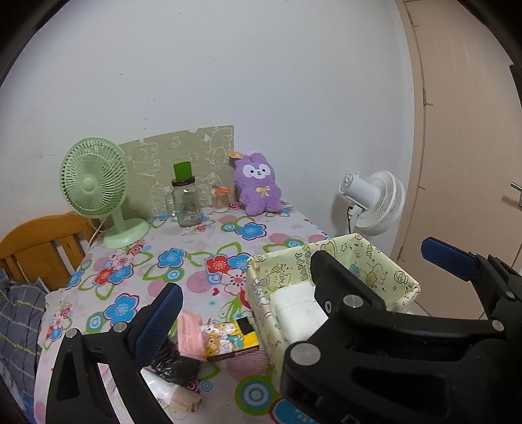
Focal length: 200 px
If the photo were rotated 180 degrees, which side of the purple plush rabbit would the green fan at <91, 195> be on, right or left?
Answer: Right
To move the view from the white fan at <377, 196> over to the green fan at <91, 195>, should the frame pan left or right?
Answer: Left
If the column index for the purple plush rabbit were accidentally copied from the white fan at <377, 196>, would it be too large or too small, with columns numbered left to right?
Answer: Too large
